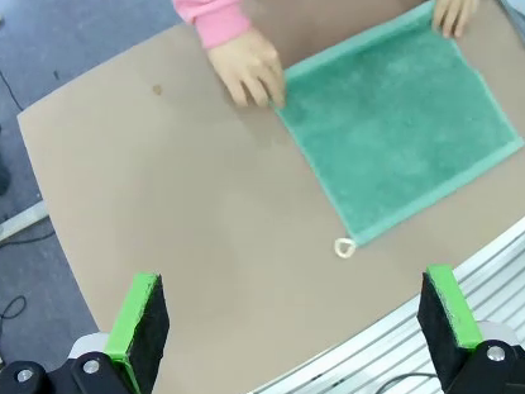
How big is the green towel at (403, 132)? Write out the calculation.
Physical size ≈ 30.4 cm
Opposite edges: (348, 39), (441, 197)
Size in pixels = √((441 - 348)² + (197 - 39)²) = 183 px
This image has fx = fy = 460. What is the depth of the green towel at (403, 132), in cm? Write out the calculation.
Depth = focal length · physical size / size in pixels = 460 · 30.4 / 183 = 76.4 cm
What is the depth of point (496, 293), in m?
0.80
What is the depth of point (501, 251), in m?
0.82
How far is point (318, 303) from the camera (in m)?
0.66
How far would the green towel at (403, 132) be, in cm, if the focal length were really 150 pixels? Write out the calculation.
Depth = focal length · physical size / size in pixels = 150 · 30.4 / 183 = 24.9 cm
